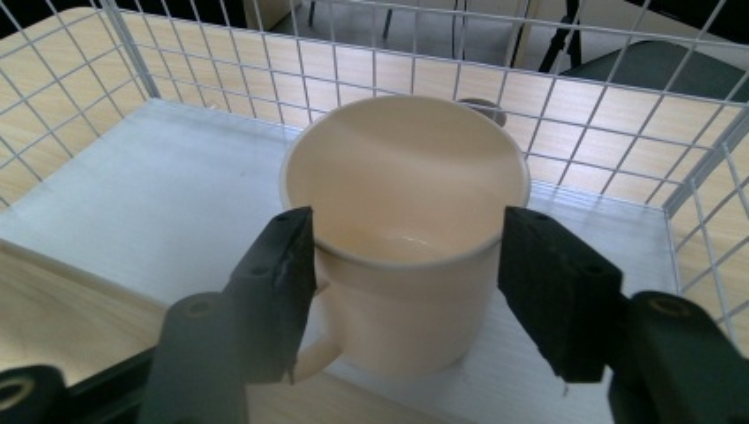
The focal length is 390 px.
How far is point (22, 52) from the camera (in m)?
0.423
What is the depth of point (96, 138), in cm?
31.4
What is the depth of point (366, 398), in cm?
18.0
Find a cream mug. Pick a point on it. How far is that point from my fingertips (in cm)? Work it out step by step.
Where the fingertips would meet: at (404, 234), depth ≈ 11.2 cm
Cream mug: at (407, 170), depth ≈ 18.6 cm
Forward = object depth - fingertip depth = 18.6 - 11.2 = 7.4 cm
Right of the fingertips ≈ 0.7 cm
Down from the fingertips ≈ -2.6 cm
Distance = √(forward² + right² + down²) = √(7.4² + 0.7² + (-2.6)²) = 7.9 cm
